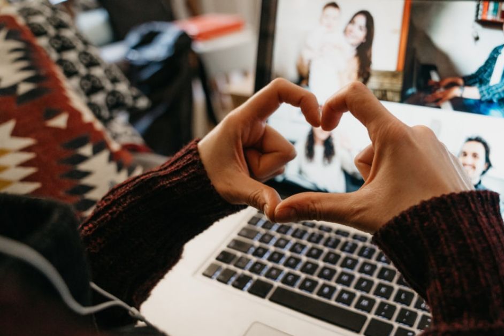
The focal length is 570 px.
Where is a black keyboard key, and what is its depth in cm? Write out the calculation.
Position in the image: (320, 309)
Opposite edges: (273, 294), (363, 324)
Apparent size = √((363 - 273)² + (324 - 294)²) = 95 px
Physical size ≈ 8.6 cm
Distance from the camera = focal length · physical size / apparent size = 570 · 8.6 / 95 = 51.6 cm
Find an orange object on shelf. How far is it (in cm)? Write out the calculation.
Position in the image: (211, 25)
Opposite edges: (177, 25), (244, 22)
Apparent size = √((244 - 177)² + (25 - 22)²) = 67 px
Physical size ≈ 22.1 cm
Distance from the camera = focal length · physical size / apparent size = 570 · 22.1 / 67 = 188.0 cm
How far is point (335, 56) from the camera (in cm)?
59.4
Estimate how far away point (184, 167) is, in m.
0.51
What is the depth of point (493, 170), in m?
0.54
